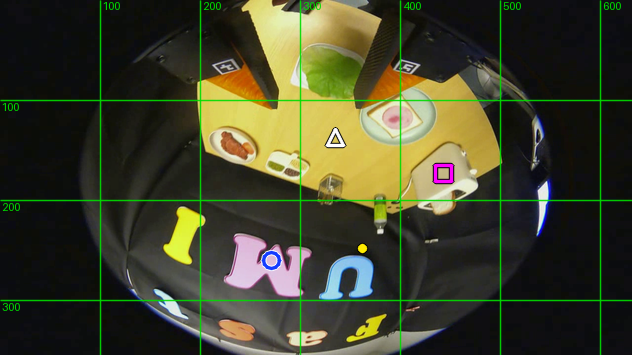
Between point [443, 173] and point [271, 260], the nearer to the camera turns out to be point [443, 173].
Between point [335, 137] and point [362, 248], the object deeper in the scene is point [362, 248].
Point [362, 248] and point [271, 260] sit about 477 millimeters from each other.
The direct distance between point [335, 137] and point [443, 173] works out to 353 millimeters.
